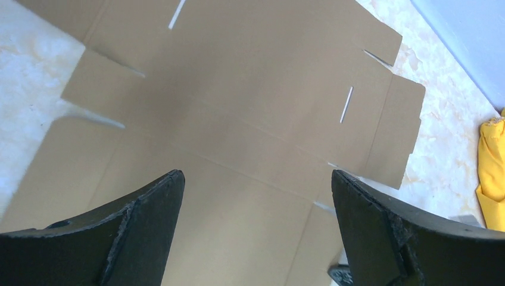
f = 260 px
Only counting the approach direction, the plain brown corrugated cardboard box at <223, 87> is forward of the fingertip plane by 168 mm.
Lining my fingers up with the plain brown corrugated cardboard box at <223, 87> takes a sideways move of 40 mm to the left.
